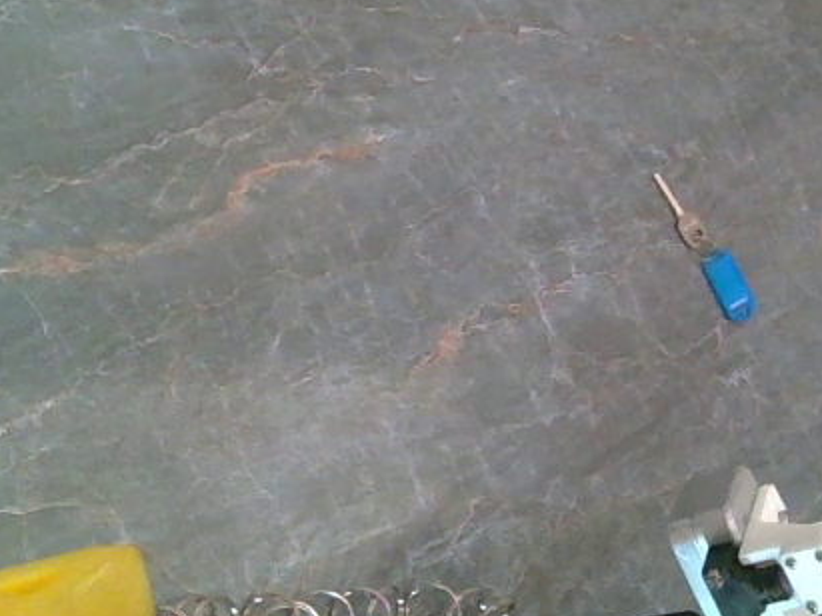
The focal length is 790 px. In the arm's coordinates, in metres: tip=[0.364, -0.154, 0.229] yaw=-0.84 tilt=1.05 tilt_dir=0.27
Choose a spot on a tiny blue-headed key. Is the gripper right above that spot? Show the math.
Tiny blue-headed key: at (723, 273)
Spot straight below the gripper: (108, 614)
Offset right in the image ≈ 0.313 m
Offset up in the image ≈ 0.200 m
Image right, in the arm's axes = (cos(yaw), sin(yaw)) = (cos(-0.84), sin(-0.84)) = (0.667, -0.745)
Image up, in the arm's axes = (-sin(yaw), cos(yaw)) = (0.745, 0.667)
Move = offset right * image right + offset up * image up = 0.313 * (0.667, -0.745) + 0.200 * (0.745, 0.667) = (0.358, -0.100) m
New position = tip + move = (0.364, -0.154) + (0.358, -0.100) = (0.722, -0.254) m
Distance to move = sqrt(0.358^2 + (-0.100)^2) = 0.372 m
Lined up (within 0.02 m)? 0.372 >= 0.02, so no
